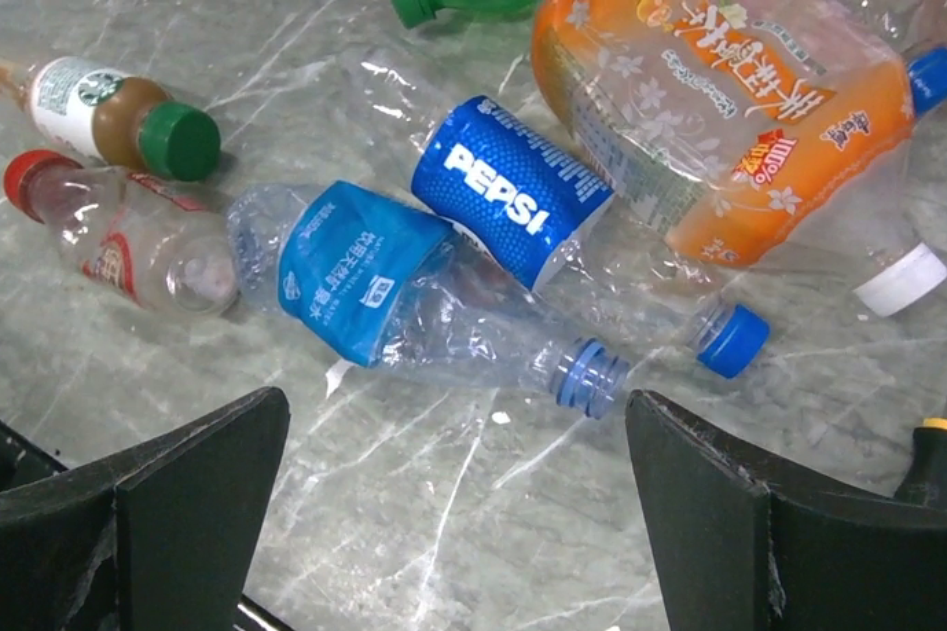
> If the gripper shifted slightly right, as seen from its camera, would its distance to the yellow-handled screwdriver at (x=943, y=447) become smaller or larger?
Smaller
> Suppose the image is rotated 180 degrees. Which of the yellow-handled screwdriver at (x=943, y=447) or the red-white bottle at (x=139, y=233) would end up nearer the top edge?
The yellow-handled screwdriver
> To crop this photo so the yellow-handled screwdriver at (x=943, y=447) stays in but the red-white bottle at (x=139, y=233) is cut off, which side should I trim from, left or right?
Left
